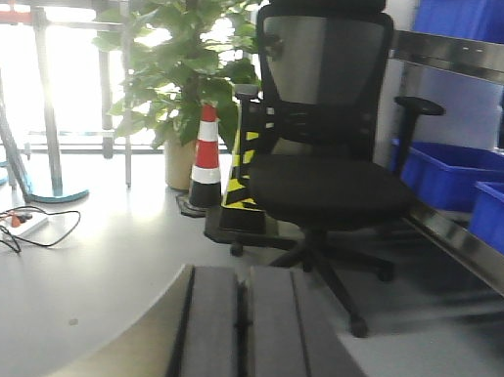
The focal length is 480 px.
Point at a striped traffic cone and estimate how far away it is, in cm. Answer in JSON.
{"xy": [205, 193], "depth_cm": 224.3}
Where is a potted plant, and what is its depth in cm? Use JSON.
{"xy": [185, 70], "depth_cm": 213.8}
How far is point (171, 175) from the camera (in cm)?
246.1
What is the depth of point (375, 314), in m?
1.606
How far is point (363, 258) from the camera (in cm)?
177.2
